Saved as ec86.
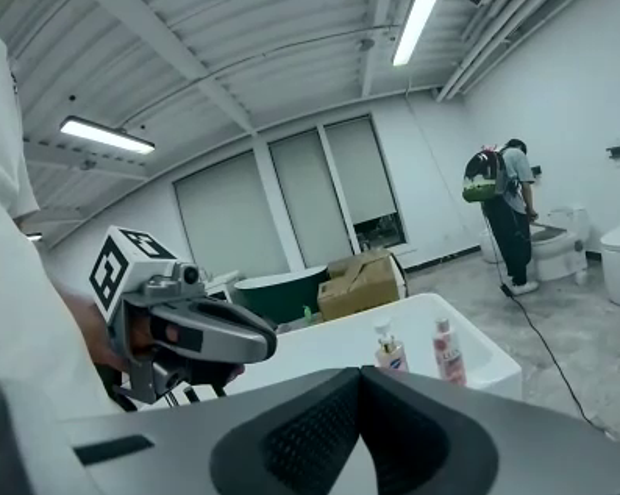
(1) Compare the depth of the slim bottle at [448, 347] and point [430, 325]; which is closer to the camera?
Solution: slim bottle at [448, 347]
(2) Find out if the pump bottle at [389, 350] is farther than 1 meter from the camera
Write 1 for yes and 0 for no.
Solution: 0
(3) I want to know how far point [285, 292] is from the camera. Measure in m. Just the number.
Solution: 2.89
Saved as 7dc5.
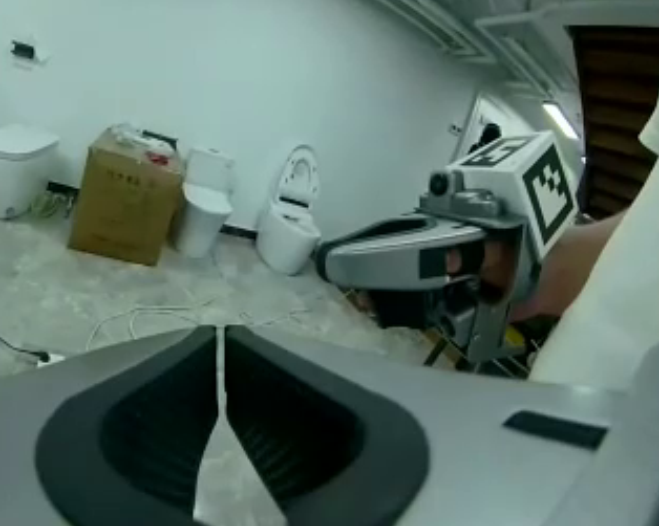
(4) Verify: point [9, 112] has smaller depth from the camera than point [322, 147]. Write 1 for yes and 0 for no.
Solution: 1
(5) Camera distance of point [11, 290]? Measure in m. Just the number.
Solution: 0.96
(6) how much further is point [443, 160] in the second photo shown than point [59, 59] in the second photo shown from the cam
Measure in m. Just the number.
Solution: 2.43
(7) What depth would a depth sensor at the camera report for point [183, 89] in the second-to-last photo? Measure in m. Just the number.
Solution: 1.91
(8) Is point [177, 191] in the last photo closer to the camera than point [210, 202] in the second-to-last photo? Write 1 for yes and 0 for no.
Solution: 1
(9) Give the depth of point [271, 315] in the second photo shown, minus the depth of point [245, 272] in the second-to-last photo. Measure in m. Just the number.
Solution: -1.75
